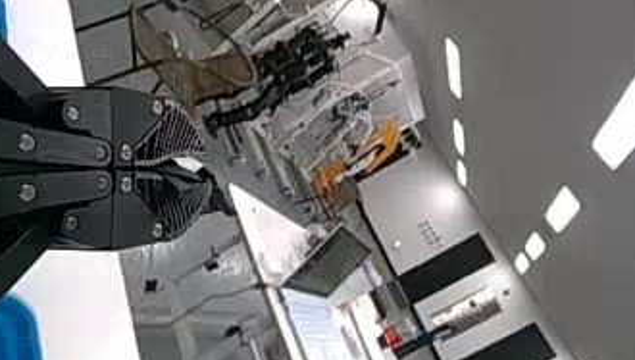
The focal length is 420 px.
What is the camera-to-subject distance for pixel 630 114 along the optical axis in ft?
8.47

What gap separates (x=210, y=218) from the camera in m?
2.73

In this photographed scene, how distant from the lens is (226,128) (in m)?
3.85

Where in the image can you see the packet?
(218, 199)

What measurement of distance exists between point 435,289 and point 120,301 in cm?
876.7

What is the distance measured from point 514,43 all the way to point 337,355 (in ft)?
11.76

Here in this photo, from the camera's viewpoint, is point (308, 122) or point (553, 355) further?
point (553, 355)

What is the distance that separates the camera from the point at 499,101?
484.8cm

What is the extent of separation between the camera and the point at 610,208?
367.4 cm

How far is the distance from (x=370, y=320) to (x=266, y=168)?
2.81 metres

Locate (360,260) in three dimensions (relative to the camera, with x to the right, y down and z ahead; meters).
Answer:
(0.143, 0.262, 1.364)

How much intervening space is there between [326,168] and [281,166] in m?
1.59

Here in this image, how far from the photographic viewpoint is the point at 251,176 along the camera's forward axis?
3837 millimetres

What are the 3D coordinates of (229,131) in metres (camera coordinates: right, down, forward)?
(-0.802, -0.447, 3.895)

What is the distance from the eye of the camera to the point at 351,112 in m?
4.57

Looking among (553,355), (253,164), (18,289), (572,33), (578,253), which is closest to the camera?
(18,289)

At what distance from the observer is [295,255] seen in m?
1.40

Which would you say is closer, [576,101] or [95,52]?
[95,52]
